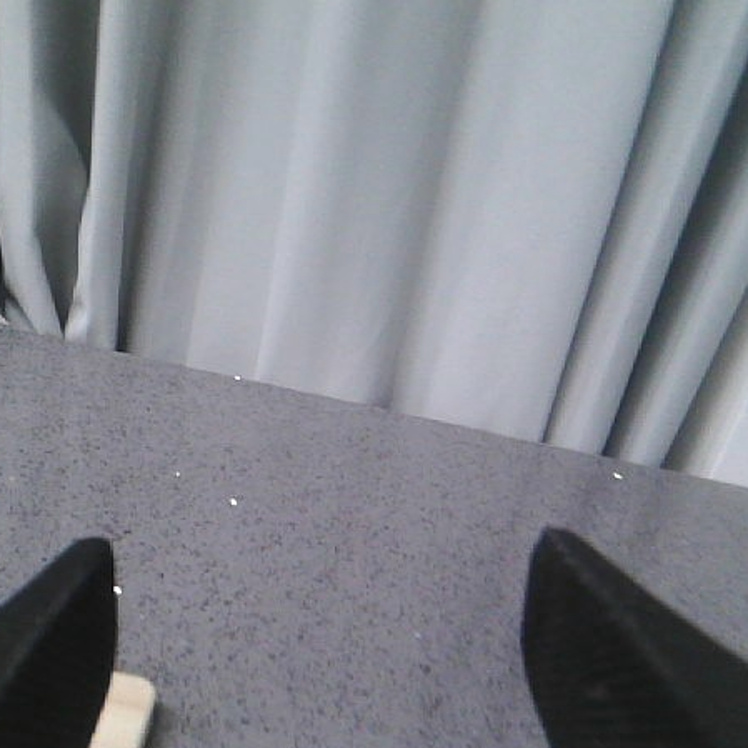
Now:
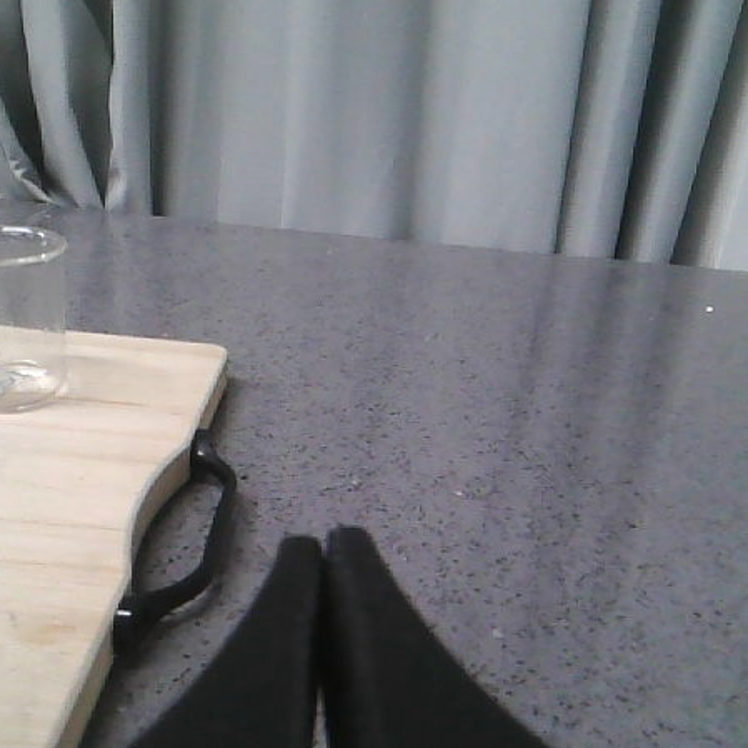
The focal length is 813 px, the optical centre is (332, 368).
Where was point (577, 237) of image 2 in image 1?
[569, 428]
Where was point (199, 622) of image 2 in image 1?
out of view
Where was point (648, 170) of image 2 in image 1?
[653, 370]
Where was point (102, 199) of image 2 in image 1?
[62, 327]
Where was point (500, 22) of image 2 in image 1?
[514, 207]
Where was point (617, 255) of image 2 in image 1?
[607, 452]
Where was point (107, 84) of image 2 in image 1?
[80, 208]
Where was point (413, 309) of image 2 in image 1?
[384, 551]
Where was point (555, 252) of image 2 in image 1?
[544, 441]
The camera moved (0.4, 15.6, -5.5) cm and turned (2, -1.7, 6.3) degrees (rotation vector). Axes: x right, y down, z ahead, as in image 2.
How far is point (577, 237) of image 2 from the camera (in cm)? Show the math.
In image 1: (569, 428)
Lens distortion: small
With the camera's turn undone = (569, 428) rotated by (-2, 1.7, -6.3) degrees = (603, 429)
Parallax in y = 429 - 237 = 192 px
Pixels from centre = 429 - 368 = 61 px
Depth = (focal length · move down - pixels from centre · move ahead) / parallax = (813 · 15.6 - 61 · (-5.5)) / 192 = (12682.8 - (-335.5)) / 192 = 13018.3 / 192 = 67.8 cm
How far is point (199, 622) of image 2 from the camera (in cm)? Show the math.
In image 1: out of view, so can't triangulate
Depth by eye ≈ 23.8 cm
